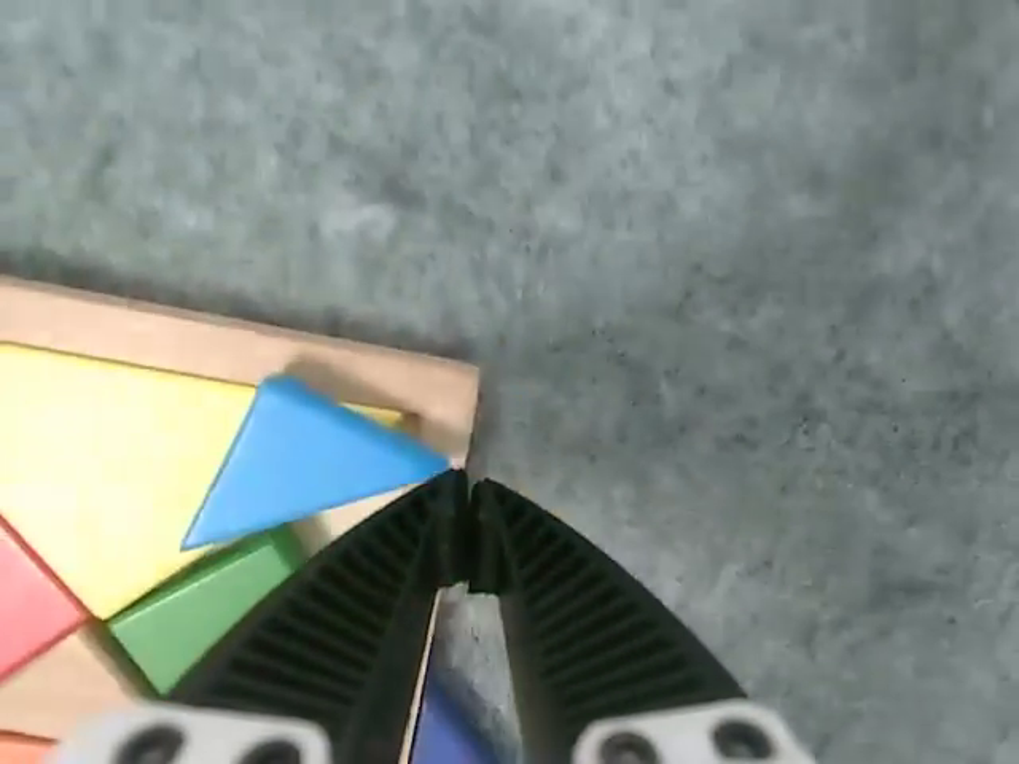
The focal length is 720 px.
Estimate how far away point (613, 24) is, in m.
0.129
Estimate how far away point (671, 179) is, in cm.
13.5
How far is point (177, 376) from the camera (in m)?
0.128
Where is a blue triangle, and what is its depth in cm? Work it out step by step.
Pixel: (304, 462)
Edges: (276, 377), (316, 511)
Size in the image = sqrt((316 - 276)^2 + (511 - 377)^2) = 140 px
True size: about 2.5 cm
Distance from the camera = focal length * true size / size in the image = 720 * 2.5 / 140 = 12.9 cm
